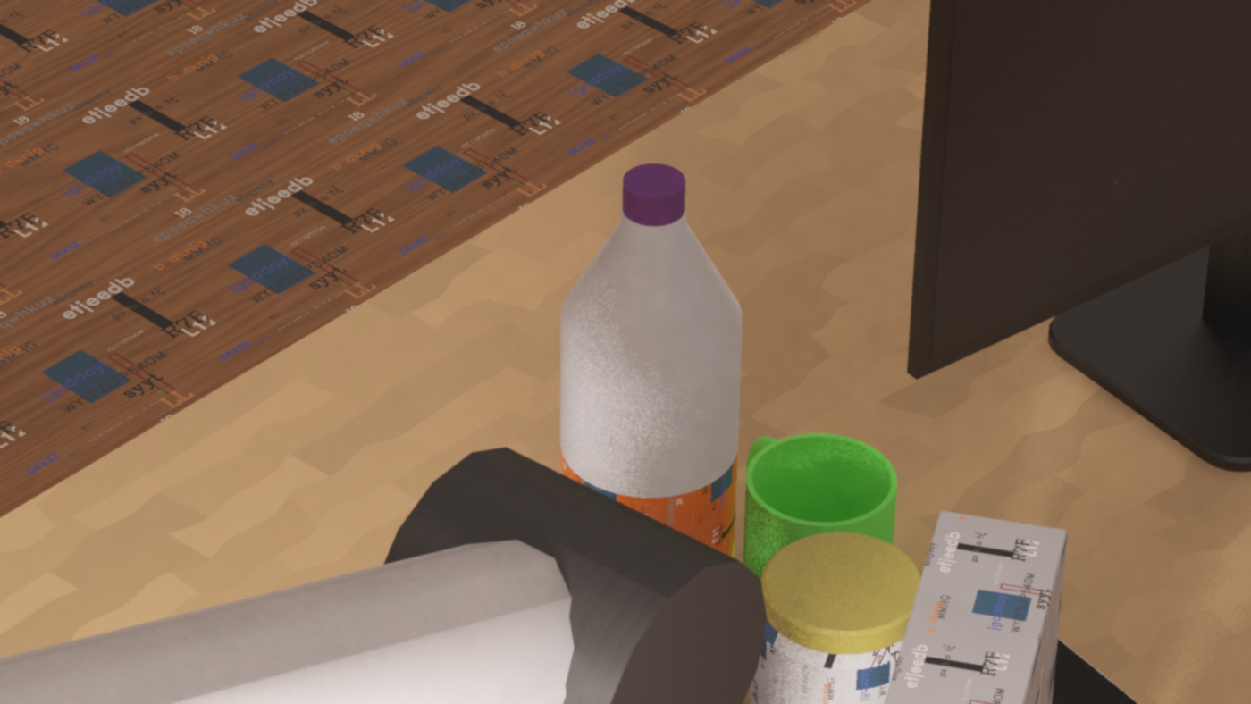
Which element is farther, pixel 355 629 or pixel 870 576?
pixel 870 576

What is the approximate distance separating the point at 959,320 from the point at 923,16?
51.6 centimetres

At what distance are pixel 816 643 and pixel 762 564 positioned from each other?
0.432 ft

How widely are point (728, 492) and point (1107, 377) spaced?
37.6 centimetres

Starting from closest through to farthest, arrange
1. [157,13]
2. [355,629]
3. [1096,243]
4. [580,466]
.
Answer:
[355,629], [580,466], [1096,243], [157,13]

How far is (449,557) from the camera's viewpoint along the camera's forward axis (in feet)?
5.383

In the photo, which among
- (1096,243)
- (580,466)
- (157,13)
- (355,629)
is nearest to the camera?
(355,629)

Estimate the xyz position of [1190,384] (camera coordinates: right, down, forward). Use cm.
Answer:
(31.6, 1.8, 245.4)

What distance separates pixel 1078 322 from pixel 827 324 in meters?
0.144

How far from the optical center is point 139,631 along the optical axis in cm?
151.7

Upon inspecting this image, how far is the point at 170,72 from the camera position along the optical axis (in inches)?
157.88

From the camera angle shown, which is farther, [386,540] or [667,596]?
[386,540]

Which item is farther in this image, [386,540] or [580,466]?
[386,540]

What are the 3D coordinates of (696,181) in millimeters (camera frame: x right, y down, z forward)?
(43, -102, 2630)

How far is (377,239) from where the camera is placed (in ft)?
12.462

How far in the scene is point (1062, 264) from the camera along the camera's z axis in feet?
7.671

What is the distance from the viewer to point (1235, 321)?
2.482 meters

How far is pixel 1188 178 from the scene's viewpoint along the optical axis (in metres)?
2.371

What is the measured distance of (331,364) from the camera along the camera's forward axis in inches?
97.47

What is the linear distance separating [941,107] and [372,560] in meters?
0.396

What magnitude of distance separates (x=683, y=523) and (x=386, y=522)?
268mm

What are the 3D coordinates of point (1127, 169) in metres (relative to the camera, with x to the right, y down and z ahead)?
(0.267, -0.097, 2.333)

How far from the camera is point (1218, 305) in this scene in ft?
8.162
